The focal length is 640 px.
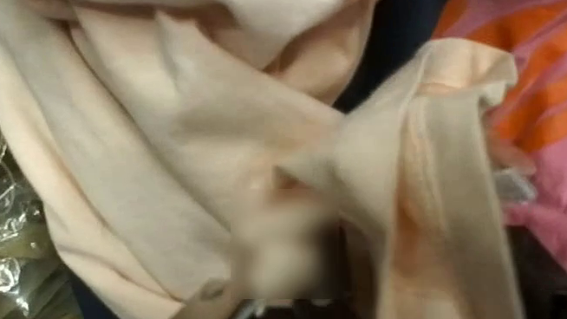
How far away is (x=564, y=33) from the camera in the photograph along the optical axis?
251mm

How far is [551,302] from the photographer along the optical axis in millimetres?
117

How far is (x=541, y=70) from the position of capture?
251mm

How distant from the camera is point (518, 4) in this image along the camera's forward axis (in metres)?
0.26

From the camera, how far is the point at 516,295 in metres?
0.13

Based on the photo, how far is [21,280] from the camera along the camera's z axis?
0.763 ft

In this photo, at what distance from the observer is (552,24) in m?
0.25

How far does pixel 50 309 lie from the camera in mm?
257

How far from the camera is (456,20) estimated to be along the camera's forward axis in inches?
10.24

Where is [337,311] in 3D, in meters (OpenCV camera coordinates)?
(0.010, 0.029, 0.117)
